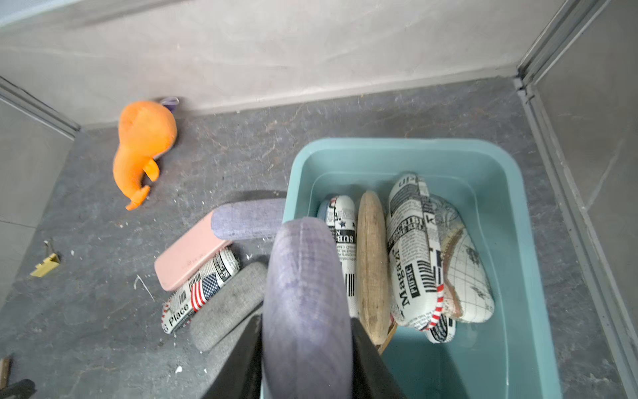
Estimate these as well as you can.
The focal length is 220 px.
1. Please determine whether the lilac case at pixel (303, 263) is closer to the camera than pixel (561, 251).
yes
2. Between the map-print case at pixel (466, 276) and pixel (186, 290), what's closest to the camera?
map-print case at pixel (466, 276)
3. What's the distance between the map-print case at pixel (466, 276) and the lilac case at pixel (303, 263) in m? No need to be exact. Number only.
0.22
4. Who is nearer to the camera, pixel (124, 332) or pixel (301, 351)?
pixel (301, 351)
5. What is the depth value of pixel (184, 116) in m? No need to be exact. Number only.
0.58
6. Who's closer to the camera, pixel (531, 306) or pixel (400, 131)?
pixel (531, 306)
